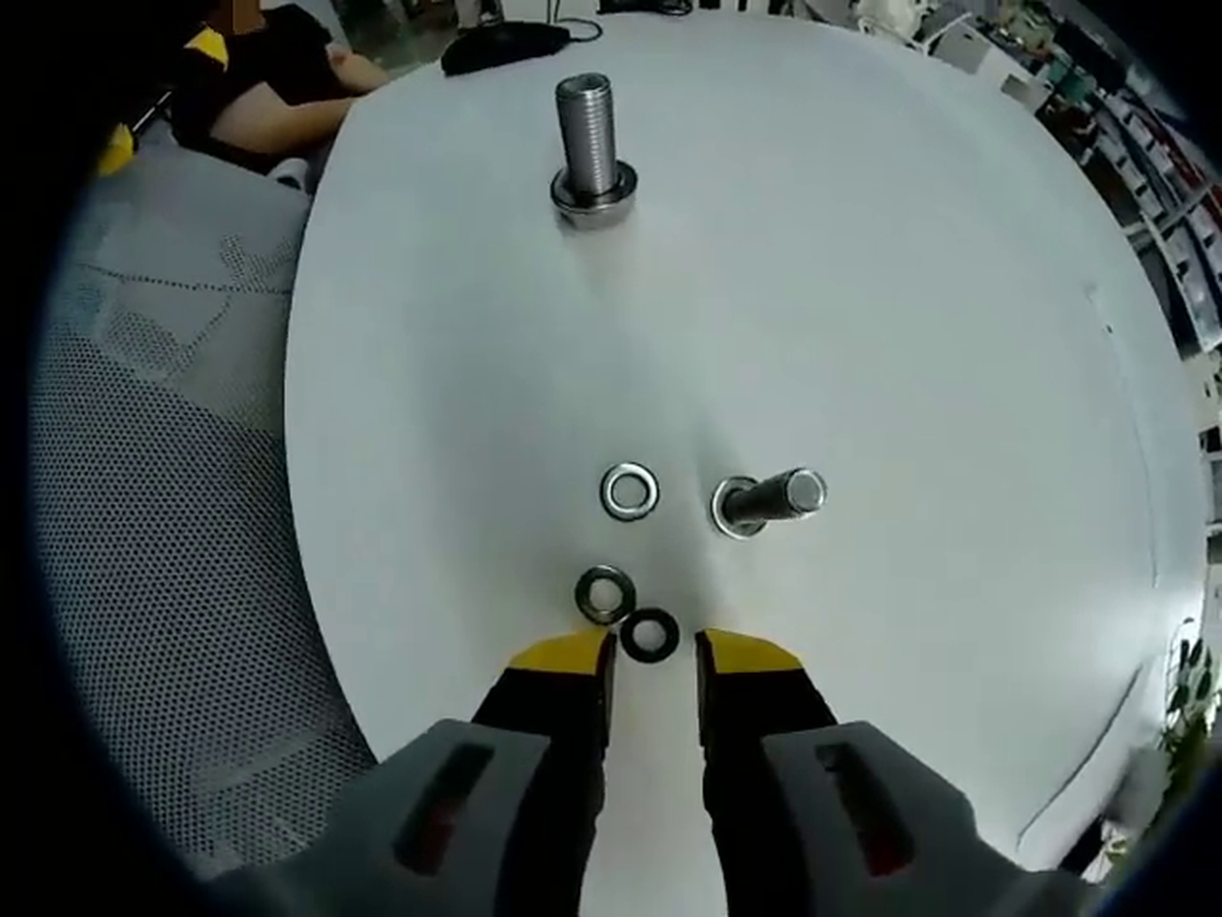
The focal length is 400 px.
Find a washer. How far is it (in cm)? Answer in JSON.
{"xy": [625, 472], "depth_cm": 13.3}
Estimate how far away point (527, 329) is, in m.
0.144
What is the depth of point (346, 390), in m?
0.142
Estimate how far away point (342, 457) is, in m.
0.136
